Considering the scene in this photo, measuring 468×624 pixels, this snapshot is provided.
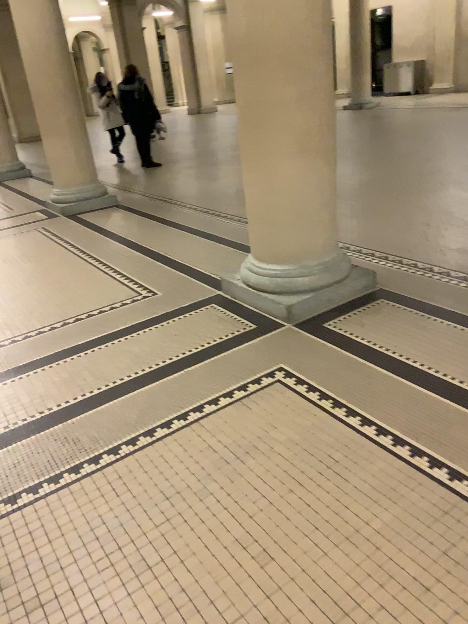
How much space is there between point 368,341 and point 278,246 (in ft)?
2.59

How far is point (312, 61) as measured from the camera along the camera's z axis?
264cm

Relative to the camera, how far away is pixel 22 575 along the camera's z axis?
1.60 meters

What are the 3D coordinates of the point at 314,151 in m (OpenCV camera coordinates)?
(0.44, -0.84, 2.82)

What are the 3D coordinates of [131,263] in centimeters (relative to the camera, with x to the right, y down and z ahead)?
(-84, -35, 429)

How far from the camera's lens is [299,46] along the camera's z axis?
103 inches

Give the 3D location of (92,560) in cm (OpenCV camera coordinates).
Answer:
(-44, 80, 162)

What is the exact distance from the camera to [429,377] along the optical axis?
231 centimetres

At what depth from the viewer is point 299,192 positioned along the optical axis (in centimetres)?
290

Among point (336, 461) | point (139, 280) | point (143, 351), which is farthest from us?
point (139, 280)

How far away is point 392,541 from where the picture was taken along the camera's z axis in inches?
61.3

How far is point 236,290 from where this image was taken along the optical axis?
347 cm

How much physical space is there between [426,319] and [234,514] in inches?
65.4

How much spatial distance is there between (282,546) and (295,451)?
441mm

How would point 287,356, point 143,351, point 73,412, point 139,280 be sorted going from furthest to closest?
point 139,280
point 143,351
point 287,356
point 73,412

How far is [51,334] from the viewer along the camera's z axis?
10.5 feet

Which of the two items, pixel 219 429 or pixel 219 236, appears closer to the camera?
pixel 219 429

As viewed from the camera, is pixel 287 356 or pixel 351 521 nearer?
pixel 351 521

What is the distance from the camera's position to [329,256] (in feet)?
10.6

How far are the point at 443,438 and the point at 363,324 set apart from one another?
1.00m

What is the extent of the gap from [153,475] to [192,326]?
124 cm

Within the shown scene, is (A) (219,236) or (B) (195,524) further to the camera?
(A) (219,236)

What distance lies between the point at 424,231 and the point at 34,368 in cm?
307
